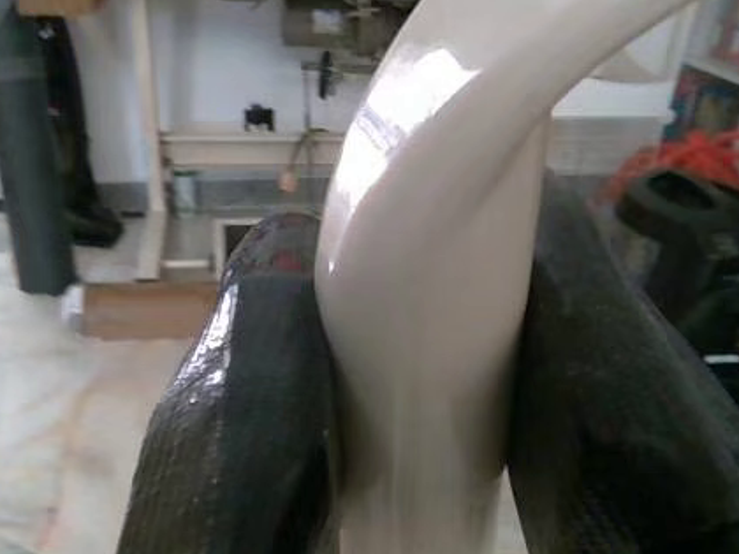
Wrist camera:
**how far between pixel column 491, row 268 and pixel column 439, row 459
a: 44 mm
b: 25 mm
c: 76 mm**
b: 25 mm

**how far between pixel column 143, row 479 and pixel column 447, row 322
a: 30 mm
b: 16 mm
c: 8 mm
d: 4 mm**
a: 30 mm

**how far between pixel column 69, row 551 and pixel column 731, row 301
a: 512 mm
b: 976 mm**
b: 976 mm

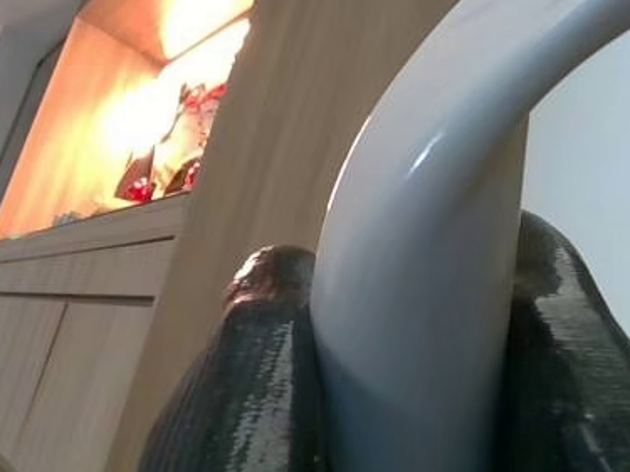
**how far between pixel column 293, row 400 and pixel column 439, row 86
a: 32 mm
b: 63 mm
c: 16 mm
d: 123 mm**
a: 32 mm

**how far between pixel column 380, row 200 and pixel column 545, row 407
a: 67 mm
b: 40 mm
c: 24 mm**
c: 24 mm

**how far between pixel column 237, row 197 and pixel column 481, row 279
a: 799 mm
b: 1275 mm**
a: 799 mm

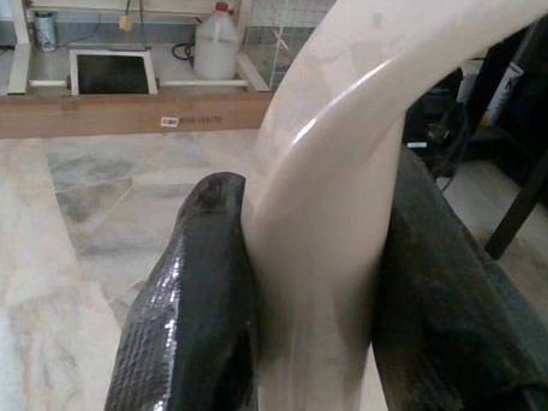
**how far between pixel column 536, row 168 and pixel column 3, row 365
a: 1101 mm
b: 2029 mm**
a: 1101 mm

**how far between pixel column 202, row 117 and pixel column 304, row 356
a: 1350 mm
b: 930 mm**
a: 1350 mm

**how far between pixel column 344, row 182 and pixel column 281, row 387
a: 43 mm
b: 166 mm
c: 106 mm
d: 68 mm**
a: 43 mm

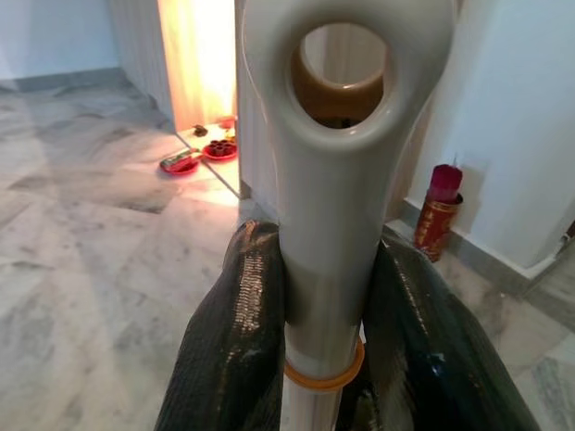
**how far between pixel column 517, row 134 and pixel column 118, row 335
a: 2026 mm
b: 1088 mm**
b: 1088 mm

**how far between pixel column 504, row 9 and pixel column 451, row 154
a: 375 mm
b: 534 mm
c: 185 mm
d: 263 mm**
a: 375 mm

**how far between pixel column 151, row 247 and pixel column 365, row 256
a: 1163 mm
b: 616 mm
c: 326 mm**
a: 1163 mm

